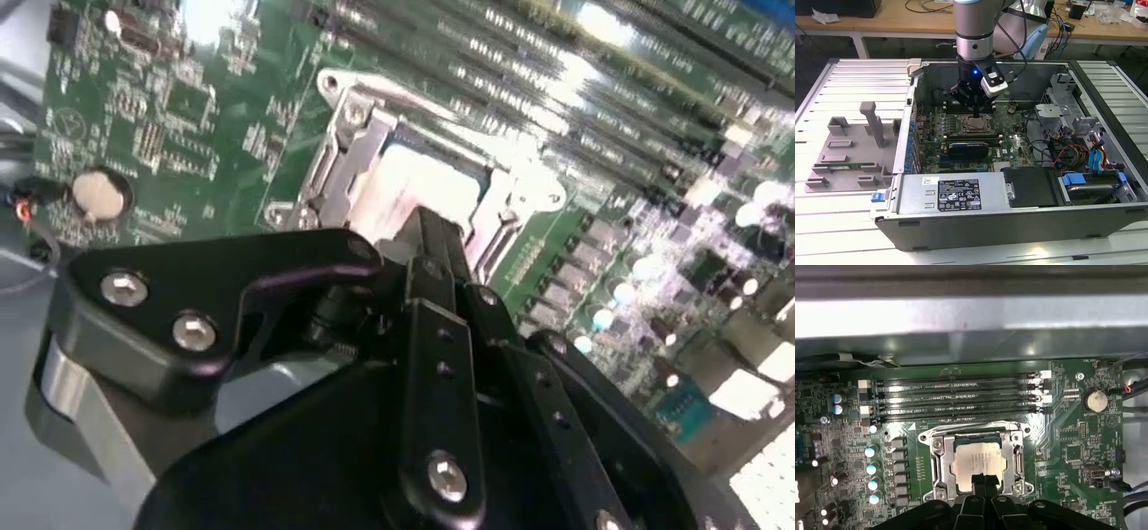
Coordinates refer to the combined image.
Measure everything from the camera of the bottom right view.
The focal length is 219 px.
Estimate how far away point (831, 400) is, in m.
0.19
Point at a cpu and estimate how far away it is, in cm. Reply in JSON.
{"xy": [981, 463], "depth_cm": 19.5}
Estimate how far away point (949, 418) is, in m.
0.20
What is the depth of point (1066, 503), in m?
0.21
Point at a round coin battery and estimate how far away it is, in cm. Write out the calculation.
Pixel: (1095, 400)
Edge pixels: (1096, 389), (1096, 412)
Span in pixels = 412 - 389 = 23 px
True span: about 2.1 cm
Distance from the camera = focal length * true span / span in pixels = 219 * 2.1 / 23 = 20.0 cm
